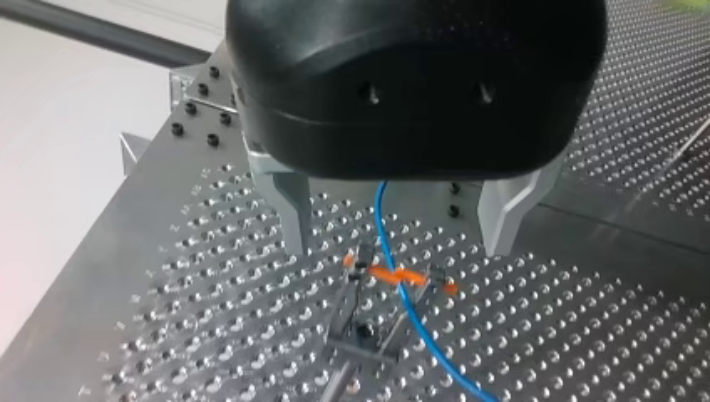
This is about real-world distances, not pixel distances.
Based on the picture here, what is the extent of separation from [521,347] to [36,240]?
347 millimetres

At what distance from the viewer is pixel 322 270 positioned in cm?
36.7

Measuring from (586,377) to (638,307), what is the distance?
0.322 feet

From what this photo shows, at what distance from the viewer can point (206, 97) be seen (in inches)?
18.07

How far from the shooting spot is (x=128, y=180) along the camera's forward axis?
0.38 meters

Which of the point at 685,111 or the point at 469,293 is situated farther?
the point at 685,111

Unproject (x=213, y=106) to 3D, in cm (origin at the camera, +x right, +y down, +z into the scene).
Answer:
(-13.1, -9.9, 45.5)

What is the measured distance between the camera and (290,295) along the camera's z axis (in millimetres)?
345

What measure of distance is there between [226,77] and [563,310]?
36.2cm

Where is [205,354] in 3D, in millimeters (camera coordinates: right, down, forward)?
(-93, 82, 304)

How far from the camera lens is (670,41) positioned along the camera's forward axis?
842 mm

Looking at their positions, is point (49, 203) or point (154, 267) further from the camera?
point (49, 203)

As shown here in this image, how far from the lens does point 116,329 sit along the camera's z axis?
0.30 meters

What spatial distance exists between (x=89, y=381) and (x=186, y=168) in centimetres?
17.5

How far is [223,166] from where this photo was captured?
410 millimetres

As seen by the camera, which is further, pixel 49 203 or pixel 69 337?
pixel 49 203

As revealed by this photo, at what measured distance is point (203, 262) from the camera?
0.35 meters
